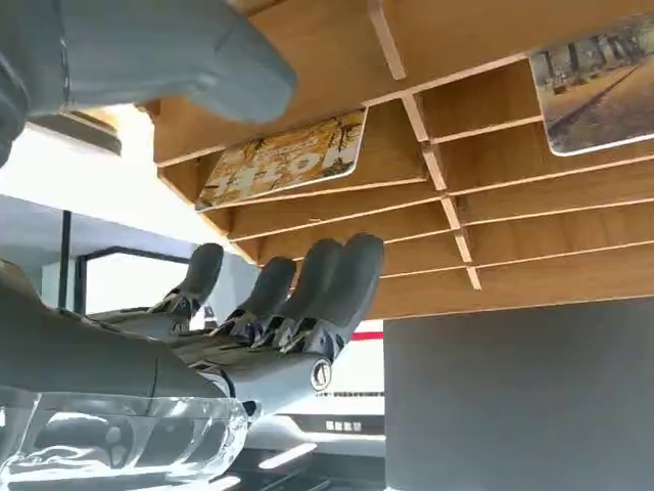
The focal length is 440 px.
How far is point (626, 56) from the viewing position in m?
0.114

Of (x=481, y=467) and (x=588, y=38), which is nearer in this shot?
(x=588, y=38)

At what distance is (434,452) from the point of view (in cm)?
28.3

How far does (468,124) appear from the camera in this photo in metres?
0.153

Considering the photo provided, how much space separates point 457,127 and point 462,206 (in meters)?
0.053

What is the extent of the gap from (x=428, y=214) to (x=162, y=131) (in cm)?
12.2

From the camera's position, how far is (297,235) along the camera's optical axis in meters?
0.237

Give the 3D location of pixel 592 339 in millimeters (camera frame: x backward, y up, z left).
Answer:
(-273, -56, -157)

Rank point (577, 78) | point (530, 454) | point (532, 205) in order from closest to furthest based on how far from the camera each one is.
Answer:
point (577, 78), point (532, 205), point (530, 454)

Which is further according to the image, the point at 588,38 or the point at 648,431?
the point at 648,431

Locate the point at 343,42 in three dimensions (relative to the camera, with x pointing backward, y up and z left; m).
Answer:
(-0.148, 0.068, -0.005)

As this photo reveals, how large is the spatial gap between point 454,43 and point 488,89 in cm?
2.7

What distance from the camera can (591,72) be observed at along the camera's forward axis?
0.116 meters

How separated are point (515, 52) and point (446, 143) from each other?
5.4cm

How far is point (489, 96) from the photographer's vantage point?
0.500 ft

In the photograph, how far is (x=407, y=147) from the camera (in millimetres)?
178

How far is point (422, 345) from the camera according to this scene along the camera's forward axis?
303 mm

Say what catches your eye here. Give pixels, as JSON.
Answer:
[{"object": "yellow-patterned card", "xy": [284, 160]}]
